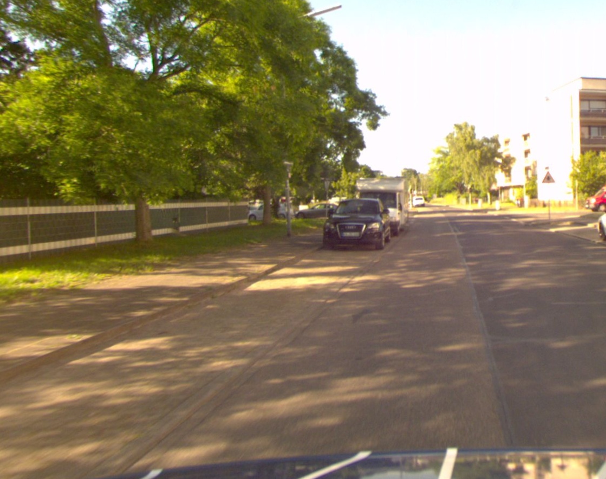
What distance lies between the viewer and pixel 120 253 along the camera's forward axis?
1581cm

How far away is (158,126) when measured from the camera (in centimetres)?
1205

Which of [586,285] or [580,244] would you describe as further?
[580,244]

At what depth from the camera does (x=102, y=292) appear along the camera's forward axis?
10.1m

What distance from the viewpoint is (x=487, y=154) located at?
64000 mm

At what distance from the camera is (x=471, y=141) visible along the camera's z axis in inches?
2546

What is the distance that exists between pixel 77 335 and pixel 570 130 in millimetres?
49893

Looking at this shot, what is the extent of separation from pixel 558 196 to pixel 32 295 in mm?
50557

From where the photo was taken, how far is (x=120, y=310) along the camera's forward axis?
856 centimetres

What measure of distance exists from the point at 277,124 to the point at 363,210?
583cm

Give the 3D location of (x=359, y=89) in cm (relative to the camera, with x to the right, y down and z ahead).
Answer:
(309, -781, 2561)

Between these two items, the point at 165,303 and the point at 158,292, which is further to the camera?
the point at 158,292

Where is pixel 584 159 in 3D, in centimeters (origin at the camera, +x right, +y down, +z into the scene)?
(2558, -720, 3975)

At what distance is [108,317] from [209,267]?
15.6 ft

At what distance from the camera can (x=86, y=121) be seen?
421 inches

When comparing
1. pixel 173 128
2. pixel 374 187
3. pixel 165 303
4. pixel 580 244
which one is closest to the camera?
pixel 165 303

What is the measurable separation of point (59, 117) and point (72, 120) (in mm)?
607

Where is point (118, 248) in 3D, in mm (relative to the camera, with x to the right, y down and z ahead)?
(-4975, 194, 16824)

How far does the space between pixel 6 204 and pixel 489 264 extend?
498 inches

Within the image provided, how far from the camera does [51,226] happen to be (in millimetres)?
16612

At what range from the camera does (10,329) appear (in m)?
7.76

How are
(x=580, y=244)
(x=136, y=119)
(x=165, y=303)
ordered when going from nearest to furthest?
1. (x=165, y=303)
2. (x=136, y=119)
3. (x=580, y=244)
